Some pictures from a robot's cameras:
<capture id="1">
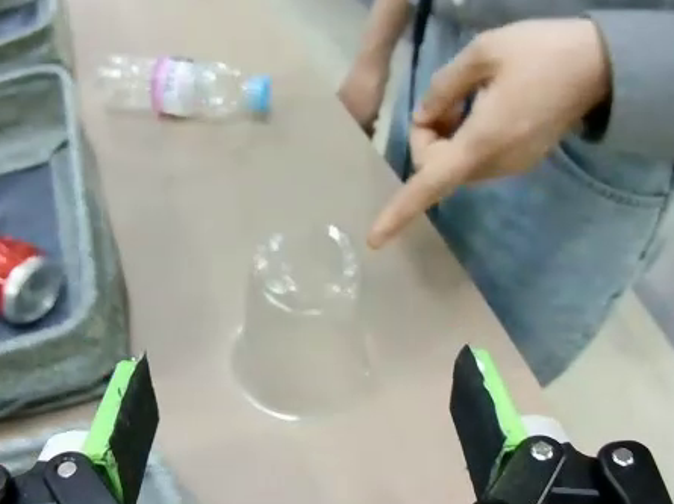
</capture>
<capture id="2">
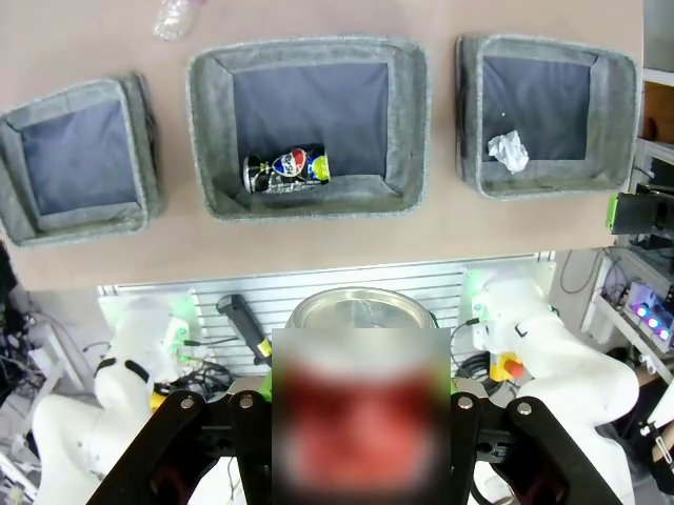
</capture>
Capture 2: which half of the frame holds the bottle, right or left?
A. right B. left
B. left
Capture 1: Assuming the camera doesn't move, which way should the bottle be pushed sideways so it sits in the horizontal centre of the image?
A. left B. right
B. right
